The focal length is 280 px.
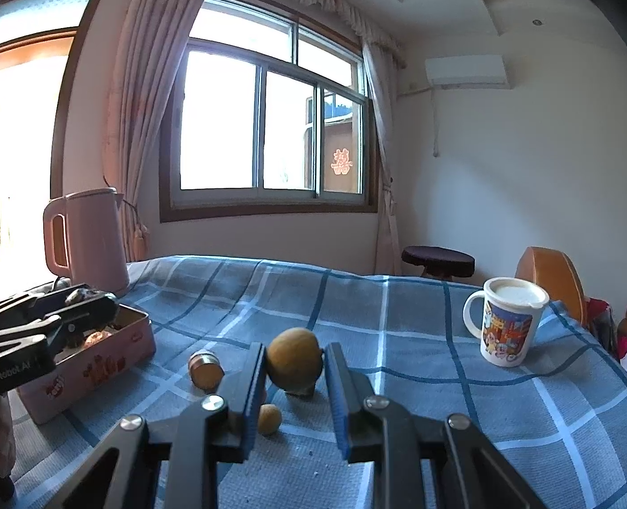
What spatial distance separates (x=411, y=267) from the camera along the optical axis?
239.6cm

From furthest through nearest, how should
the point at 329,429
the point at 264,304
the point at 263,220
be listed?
the point at 263,220, the point at 264,304, the point at 329,429

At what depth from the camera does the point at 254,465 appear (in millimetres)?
151

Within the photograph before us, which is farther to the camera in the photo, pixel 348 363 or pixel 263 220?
pixel 263 220

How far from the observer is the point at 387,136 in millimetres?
2251

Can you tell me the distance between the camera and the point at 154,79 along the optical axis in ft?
2.882

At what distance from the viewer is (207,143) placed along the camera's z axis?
4.470 feet

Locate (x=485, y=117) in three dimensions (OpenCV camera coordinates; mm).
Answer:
(1545, -1258, 1854)

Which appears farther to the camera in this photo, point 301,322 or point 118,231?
point 118,231

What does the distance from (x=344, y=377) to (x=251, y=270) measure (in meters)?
0.426

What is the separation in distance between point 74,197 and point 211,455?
22.20 inches

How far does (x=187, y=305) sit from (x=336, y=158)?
6.636 feet

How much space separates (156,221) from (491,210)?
246.0 centimetres

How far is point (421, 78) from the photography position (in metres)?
2.168

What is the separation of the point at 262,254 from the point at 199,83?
1.120m

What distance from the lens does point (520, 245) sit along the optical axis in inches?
72.33

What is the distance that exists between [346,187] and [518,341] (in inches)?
86.48

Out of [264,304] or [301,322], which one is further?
[264,304]

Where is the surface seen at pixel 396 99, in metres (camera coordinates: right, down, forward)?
(0.874, -1.618, 2.403)

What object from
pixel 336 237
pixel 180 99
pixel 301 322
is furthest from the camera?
pixel 336 237

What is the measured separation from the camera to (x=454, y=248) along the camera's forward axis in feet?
7.526

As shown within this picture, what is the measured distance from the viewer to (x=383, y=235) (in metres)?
2.487

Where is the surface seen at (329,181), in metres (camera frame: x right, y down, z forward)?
(0.139, -0.602, 2.180)
